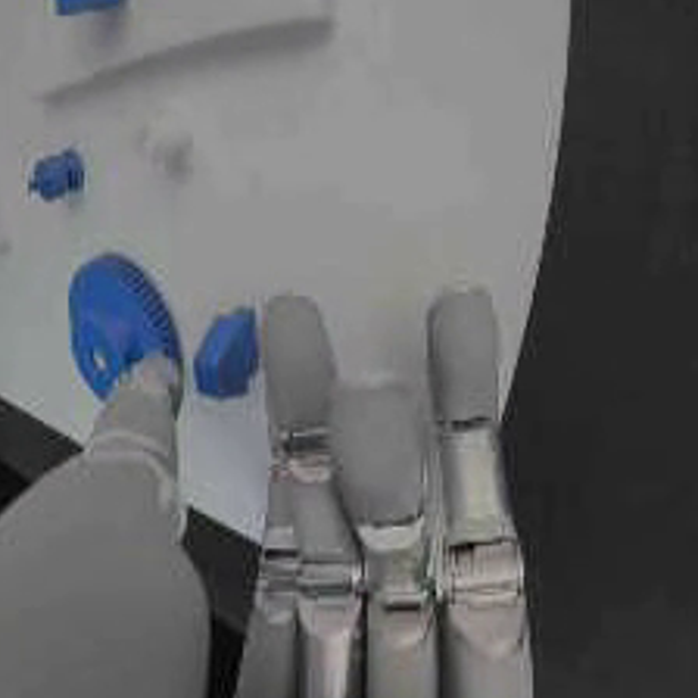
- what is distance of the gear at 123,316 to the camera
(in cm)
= 14.2
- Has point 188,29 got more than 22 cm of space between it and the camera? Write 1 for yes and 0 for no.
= 0
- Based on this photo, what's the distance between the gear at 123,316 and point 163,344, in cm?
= 1.8
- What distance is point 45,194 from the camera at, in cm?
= 12.8
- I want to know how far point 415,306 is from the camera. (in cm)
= 11.7
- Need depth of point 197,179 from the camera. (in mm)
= 124
